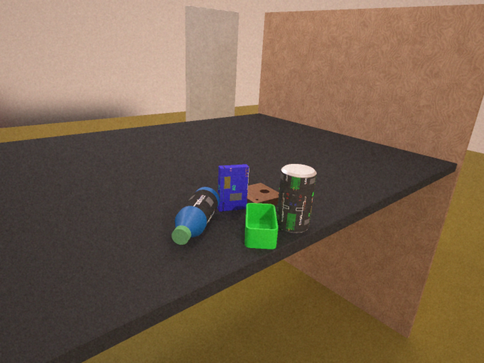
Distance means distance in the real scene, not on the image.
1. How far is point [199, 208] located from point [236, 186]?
12.1 cm
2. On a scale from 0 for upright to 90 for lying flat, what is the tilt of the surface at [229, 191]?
0 deg
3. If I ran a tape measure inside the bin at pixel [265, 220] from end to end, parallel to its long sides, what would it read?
9.9 cm
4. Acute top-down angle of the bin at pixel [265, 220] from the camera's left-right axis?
89 deg
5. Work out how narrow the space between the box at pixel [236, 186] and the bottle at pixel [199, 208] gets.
0.5 cm
